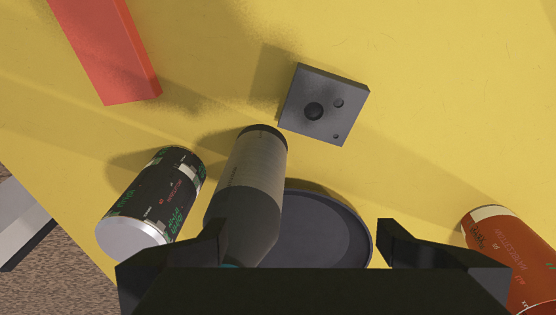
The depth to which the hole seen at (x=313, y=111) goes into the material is 0.008 meters.
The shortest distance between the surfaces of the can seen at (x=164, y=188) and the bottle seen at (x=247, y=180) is 0.044 meters.
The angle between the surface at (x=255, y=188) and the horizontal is 89 degrees.
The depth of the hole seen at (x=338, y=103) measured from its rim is 0.004 meters.
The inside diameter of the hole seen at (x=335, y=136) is 0.006 meters.
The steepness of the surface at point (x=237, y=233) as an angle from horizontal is 64 degrees.
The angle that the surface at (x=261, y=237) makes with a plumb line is 26 degrees.
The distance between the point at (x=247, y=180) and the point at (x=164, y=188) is 0.098 meters.
